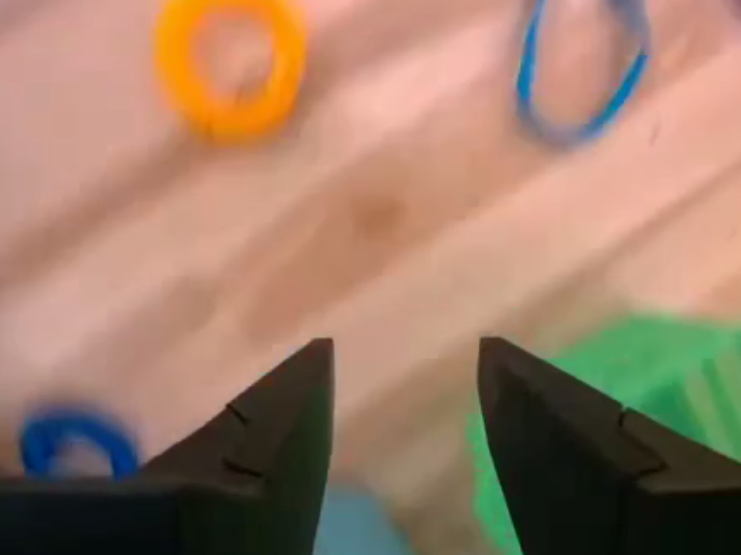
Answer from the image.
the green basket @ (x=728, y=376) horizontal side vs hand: right
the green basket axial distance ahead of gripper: 85 mm
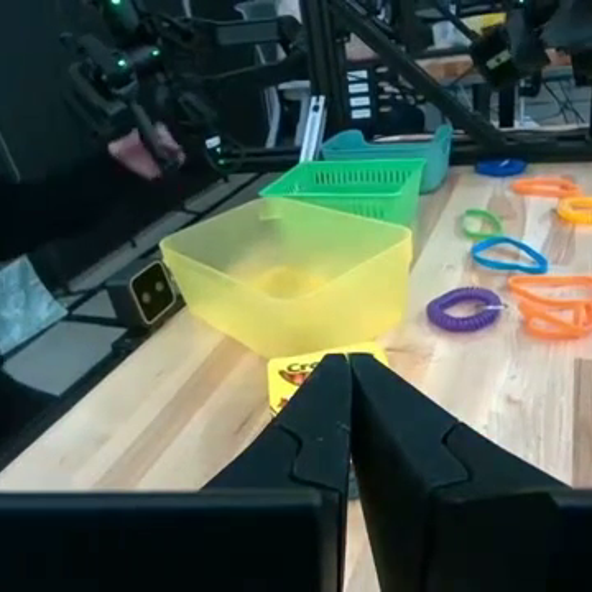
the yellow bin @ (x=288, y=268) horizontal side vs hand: left
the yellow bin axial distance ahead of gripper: 389 mm
